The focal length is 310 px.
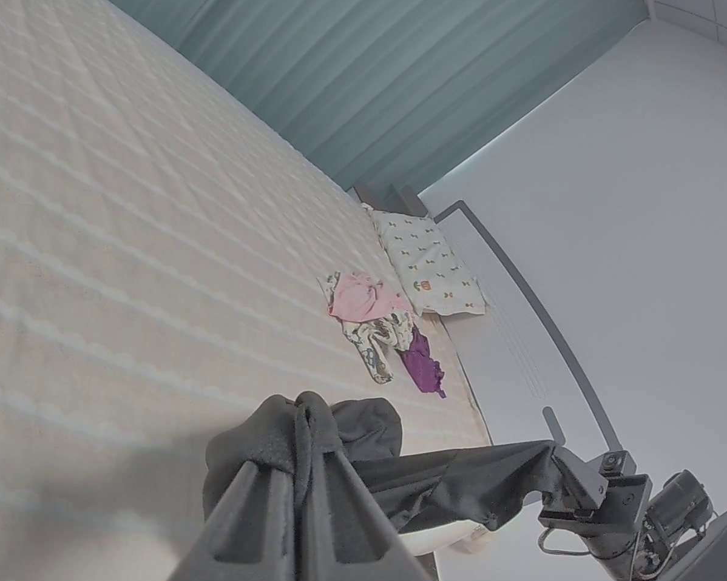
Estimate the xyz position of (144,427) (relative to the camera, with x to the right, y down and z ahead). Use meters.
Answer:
(-0.206, 0.138, 0.244)

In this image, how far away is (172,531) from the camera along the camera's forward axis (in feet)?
0.691

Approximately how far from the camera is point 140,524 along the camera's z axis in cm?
19.1

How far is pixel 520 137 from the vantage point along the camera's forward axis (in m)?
1.756

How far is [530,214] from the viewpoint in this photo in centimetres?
153.2

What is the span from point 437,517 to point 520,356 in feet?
3.943

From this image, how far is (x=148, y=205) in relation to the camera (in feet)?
1.298

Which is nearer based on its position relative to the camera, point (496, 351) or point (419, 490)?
point (419, 490)

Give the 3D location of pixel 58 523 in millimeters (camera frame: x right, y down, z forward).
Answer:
(-219, 187, 133)

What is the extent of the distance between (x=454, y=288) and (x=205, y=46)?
1.604 metres

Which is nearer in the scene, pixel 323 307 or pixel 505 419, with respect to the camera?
pixel 323 307

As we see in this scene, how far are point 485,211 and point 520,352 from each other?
805mm

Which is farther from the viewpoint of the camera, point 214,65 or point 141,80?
point 214,65

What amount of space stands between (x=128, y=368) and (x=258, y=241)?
40.1cm

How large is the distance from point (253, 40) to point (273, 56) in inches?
4.93

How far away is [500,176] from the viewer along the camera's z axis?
1.737 meters

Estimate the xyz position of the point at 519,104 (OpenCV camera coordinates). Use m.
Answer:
(1.031, -1.142, 1.755)

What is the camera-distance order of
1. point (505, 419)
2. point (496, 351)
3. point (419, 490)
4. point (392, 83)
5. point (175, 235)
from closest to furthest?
point (419, 490) < point (175, 235) < point (505, 419) < point (496, 351) < point (392, 83)

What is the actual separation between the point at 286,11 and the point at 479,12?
39.35 inches

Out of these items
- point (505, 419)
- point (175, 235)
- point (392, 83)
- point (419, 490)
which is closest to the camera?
point (419, 490)

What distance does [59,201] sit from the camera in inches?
10.30

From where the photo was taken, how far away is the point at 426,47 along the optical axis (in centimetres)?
139.1

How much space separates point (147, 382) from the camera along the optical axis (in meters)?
0.272
